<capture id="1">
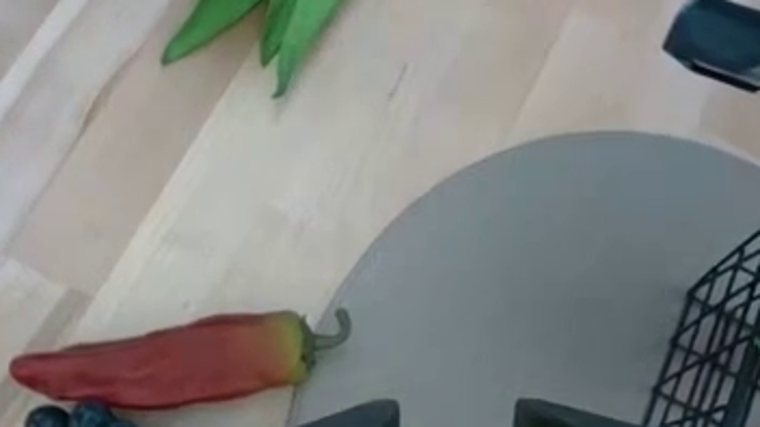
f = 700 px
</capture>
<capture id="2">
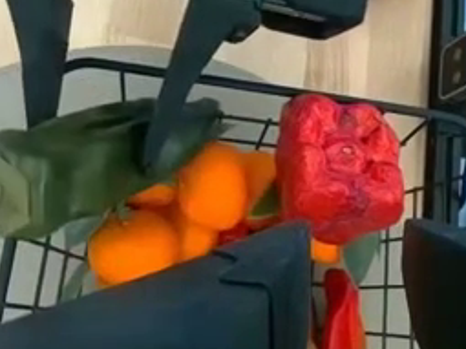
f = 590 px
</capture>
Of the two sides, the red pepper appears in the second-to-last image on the left.
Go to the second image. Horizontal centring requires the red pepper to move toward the left.
